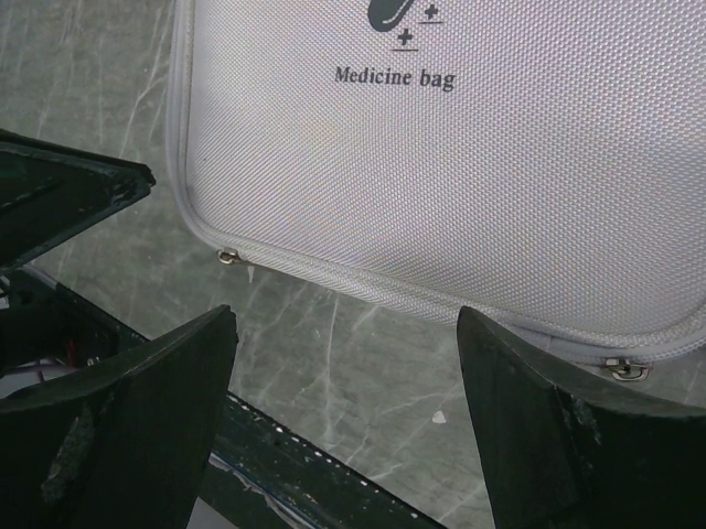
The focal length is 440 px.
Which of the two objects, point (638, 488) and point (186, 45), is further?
point (186, 45)

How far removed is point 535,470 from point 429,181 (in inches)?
4.28

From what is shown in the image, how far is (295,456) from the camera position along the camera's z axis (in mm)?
345

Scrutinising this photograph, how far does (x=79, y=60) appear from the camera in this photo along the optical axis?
41.6cm

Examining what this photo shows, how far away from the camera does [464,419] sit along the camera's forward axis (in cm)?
27.2

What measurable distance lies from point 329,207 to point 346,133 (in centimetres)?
3.2

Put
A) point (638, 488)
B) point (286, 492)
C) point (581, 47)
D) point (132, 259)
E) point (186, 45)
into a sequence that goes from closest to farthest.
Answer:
point (638, 488)
point (581, 47)
point (186, 45)
point (286, 492)
point (132, 259)

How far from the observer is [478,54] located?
0.486ft

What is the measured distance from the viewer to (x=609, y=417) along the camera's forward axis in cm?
5.8

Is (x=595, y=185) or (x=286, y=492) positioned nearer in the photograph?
(x=595, y=185)

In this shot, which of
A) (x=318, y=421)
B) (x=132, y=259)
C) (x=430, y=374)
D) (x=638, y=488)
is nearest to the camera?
(x=638, y=488)

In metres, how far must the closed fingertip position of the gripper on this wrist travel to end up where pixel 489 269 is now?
0.056

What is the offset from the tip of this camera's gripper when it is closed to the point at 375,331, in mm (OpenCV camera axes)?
(15, 28, 146)

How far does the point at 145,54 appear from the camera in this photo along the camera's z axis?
37.0 cm

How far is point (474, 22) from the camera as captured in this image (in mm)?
147

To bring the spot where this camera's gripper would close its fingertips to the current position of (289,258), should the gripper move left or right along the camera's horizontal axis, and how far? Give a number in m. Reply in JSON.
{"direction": "left", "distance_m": 0.029}

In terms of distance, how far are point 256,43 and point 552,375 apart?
0.604 ft

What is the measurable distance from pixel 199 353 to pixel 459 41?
132 millimetres

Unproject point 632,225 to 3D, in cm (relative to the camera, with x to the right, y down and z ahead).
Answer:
(8.5, -1.2, 13.4)

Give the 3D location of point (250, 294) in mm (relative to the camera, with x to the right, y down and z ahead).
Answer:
(-88, 26, 346)

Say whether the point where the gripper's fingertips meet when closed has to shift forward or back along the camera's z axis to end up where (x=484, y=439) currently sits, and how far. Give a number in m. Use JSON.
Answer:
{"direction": "back", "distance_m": 0.034}

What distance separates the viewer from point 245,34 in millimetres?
197

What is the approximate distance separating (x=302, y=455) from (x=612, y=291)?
277 mm

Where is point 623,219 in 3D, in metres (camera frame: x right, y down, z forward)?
(0.082, -0.013, 0.135)

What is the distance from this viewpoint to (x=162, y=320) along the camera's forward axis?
1.329 ft

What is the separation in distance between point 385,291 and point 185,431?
0.330 feet

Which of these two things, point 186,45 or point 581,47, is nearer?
point 581,47
